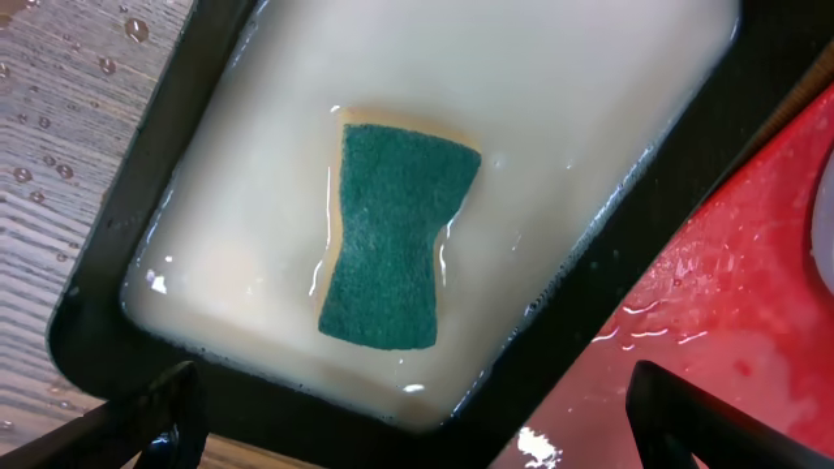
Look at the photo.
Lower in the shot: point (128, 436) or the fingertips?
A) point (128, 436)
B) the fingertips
A

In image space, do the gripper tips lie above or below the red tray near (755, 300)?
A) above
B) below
B

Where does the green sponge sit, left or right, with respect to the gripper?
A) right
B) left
B

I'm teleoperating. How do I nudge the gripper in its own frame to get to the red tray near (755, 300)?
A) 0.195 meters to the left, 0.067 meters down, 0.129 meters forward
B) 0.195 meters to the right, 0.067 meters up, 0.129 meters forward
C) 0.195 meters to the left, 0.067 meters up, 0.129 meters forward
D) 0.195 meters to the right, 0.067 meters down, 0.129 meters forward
D

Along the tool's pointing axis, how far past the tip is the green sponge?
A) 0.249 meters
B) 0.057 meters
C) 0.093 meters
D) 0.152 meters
C

